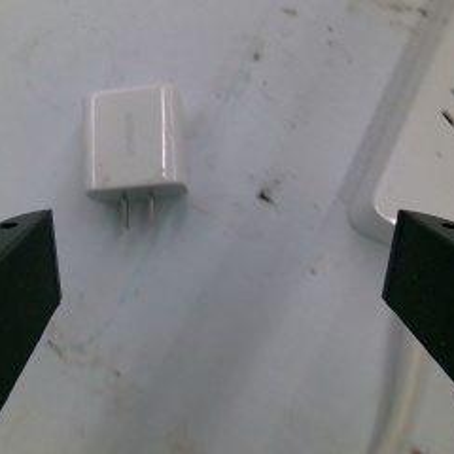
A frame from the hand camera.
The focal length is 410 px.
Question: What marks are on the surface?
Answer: Dark specks and brownish smudges

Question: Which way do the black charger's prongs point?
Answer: The charger is white, not black, and its prongs point toward the bottom of the photo.

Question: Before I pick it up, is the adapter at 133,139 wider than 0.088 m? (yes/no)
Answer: No.

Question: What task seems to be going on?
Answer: Possibly picking up or plugging in a charger

